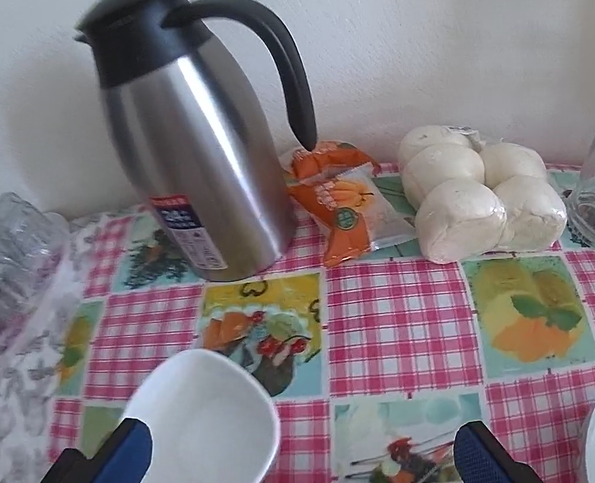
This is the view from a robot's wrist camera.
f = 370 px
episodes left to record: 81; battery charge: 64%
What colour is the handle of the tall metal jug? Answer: The handle of the jug is black.
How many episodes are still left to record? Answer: There are 81 episodes left to record.
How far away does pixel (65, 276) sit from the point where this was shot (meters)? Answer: ~0.423 m
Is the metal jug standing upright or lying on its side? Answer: The metal jug is standing upright.
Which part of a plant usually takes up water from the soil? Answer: The roots usually take up water from the soil.
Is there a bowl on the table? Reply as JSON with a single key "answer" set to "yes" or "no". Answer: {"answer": "yes"}
